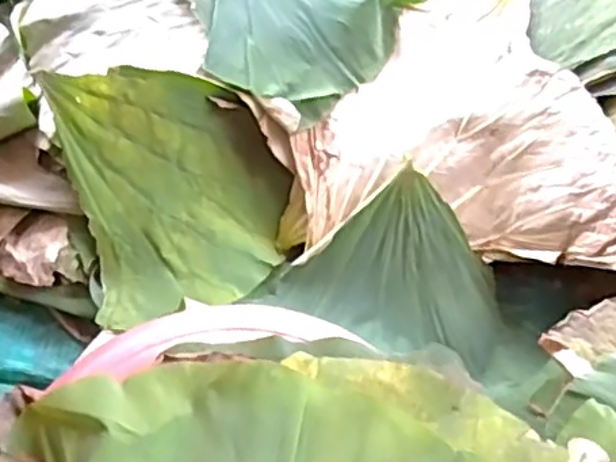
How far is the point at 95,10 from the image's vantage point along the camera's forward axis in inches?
35.15

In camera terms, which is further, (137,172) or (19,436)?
(137,172)

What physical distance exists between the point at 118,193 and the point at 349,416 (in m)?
0.384

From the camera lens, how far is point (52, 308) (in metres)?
0.831

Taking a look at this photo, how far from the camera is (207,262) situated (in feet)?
2.706

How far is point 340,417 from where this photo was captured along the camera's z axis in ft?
1.858

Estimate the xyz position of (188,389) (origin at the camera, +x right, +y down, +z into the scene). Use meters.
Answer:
(-0.089, 0.118, 0.566)

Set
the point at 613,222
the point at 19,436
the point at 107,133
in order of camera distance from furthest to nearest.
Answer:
the point at 107,133, the point at 613,222, the point at 19,436

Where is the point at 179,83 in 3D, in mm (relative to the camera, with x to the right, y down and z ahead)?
(-141, -162, 827)

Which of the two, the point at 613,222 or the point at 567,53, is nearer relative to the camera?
the point at 613,222

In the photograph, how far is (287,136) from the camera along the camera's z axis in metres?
0.838

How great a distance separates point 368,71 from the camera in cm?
86.2

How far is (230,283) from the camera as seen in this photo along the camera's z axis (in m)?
0.815

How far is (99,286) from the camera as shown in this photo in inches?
32.11

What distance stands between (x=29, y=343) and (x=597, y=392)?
22.75 inches

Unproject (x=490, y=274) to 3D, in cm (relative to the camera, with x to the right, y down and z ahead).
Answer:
(19.7, 4.7, 81.1)

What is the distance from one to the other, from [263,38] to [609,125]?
0.387m

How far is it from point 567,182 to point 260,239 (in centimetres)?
33.5

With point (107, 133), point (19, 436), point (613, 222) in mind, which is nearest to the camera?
point (19, 436)

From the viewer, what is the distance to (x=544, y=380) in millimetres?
727

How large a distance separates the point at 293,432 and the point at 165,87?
0.436m

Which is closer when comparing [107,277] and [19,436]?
[19,436]

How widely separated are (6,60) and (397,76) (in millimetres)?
495
